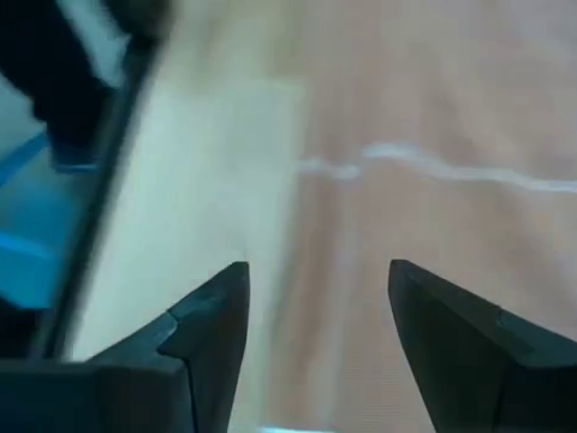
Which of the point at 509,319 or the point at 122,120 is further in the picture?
the point at 122,120

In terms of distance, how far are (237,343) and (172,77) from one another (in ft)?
0.626

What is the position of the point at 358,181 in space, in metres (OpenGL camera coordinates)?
(0.038, 0.019, -0.211)

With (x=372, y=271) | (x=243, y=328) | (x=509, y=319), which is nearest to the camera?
(x=509, y=319)

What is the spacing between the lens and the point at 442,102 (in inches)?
8.66

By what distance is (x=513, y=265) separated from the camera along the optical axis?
19.4cm

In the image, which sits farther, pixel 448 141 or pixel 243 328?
pixel 448 141

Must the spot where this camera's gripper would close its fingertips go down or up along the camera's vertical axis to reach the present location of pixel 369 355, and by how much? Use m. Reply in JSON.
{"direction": "down", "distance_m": 0.048}

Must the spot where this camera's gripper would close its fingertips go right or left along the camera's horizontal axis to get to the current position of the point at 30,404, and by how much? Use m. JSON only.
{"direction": "left", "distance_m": 0.032}

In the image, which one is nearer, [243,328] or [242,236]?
[243,328]

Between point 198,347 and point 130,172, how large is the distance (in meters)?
0.179

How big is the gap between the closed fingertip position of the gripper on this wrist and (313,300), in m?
0.090

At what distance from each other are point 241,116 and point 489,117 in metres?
0.140

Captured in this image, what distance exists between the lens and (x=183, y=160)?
21.9 centimetres

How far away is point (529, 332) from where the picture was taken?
6.7 cm

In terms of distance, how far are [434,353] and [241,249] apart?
136 mm

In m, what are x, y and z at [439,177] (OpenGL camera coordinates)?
(0.081, 0.021, -0.208)

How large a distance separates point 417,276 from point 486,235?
12.7 centimetres

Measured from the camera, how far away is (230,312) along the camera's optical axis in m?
0.081

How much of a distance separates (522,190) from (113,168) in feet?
0.731

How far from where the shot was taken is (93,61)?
23.8 centimetres

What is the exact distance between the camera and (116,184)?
21.7 centimetres

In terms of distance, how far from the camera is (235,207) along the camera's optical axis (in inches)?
8.28

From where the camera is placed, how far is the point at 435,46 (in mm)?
230

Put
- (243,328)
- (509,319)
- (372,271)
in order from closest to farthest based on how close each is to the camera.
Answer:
(509,319), (243,328), (372,271)

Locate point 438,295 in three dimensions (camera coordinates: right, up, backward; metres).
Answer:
(0.031, -0.017, -0.082)

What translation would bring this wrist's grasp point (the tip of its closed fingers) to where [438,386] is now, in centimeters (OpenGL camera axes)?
(2.1, -1.7, 2.9)
